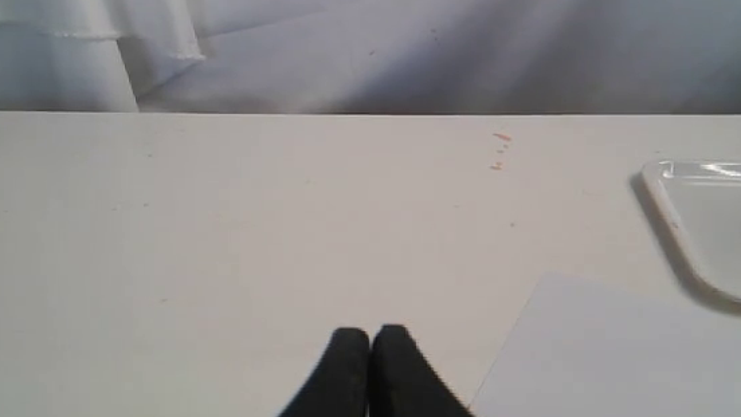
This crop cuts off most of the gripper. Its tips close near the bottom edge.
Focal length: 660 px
how far left or right do the fingers have to go to be in line with the paper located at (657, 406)
I need it in centimetres. Round it.
The horizontal offset in the image from the tool tip to the paper is 15 cm to the right.

Question for the scene: gripper goes 40 cm ahead in its facing direction — is the paper still beyond it? (yes/no)
No

